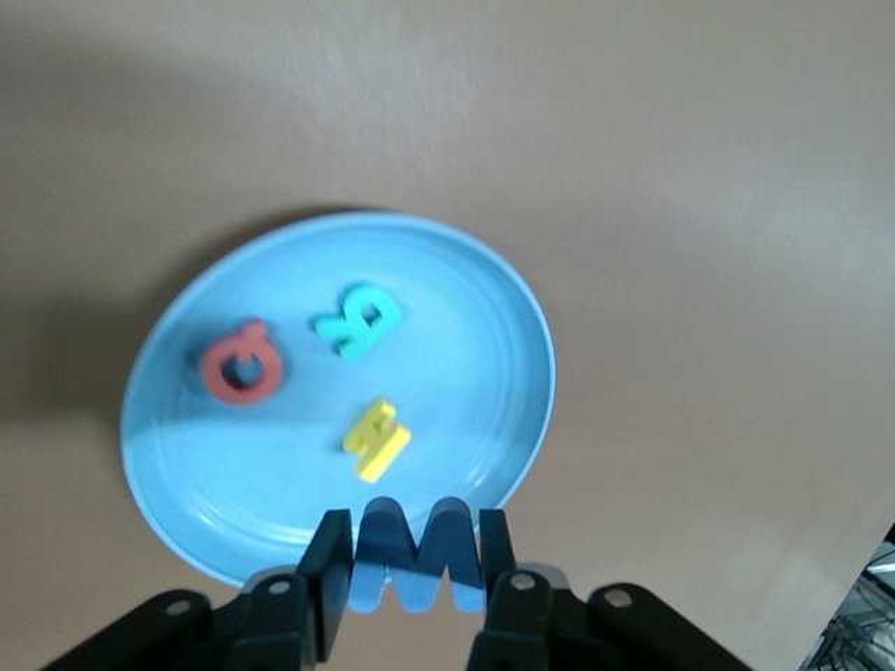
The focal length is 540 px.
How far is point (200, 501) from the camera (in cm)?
24.1
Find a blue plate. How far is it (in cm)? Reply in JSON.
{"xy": [234, 482], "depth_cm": 24.8}
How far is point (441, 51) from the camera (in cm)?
21.7
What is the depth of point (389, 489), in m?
0.283
